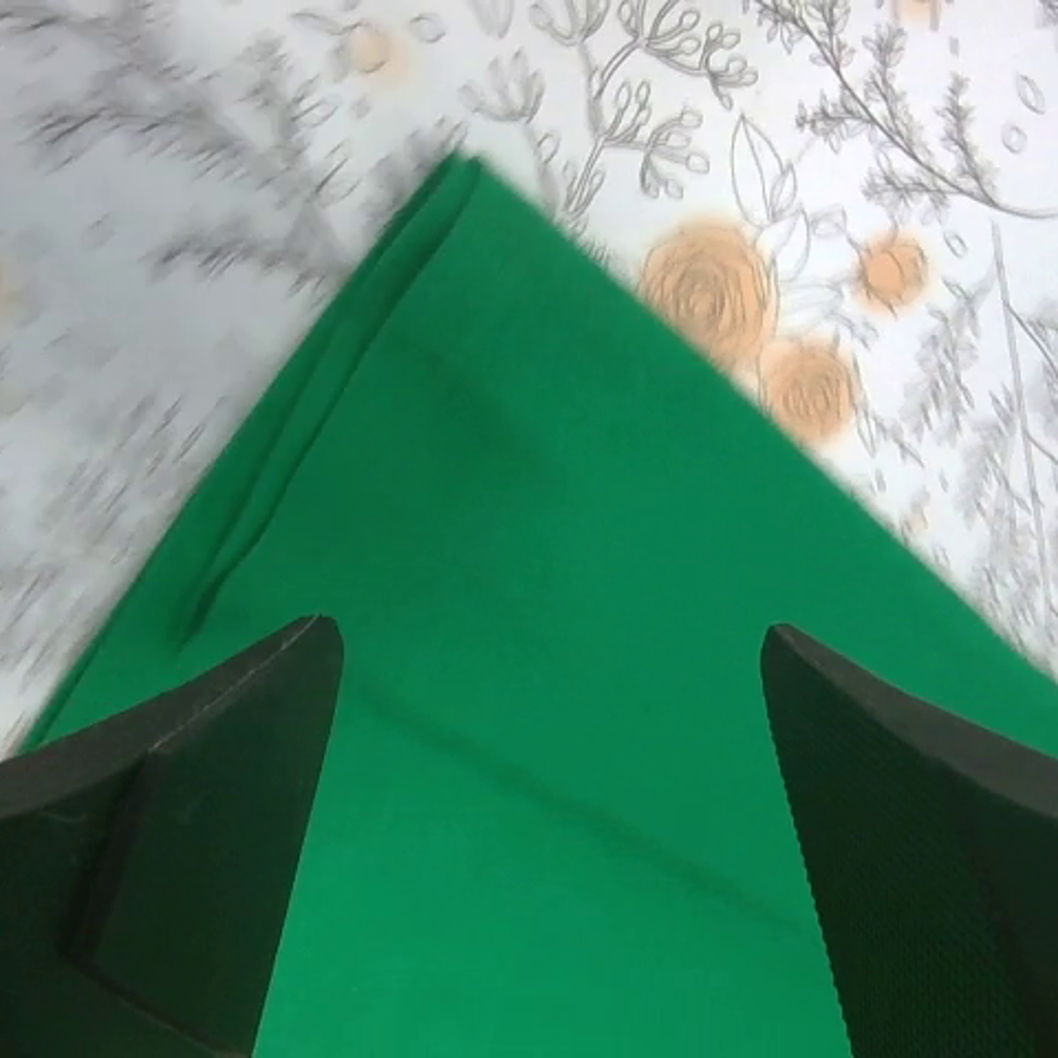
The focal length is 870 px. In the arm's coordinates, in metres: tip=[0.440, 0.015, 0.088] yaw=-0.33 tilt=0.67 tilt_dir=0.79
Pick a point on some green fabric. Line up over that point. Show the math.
Green fabric: at (547, 523)
Going straight down, the gripper lands at: (453, 530)
Error right in the image ~ 0.024 m
Error up in the image ~ 0.000 m
Image right, in the arm's axes = (cos(yaw), sin(yaw)) = (cos(-0.33), sin(-0.33)) = (0.946, -0.324)
Image up, in the arm's axes = (-sin(yaw), cos(yaw)) = (0.324, 0.946)
Move = error right * image right + error up * image up = 0.024 * (0.946, -0.324) + 0.000 * (0.324, 0.946) = (0.023, -0.008) m
New position = tip + move = (0.440, 0.015) + (0.023, -0.008) = (0.463, 0.007) m
Length of the move = sqrt(0.023**2 + (-0.008)**2) = 0.024 m
Lined up already (within 0.02 m)? 0.024 >= 0.02, so no
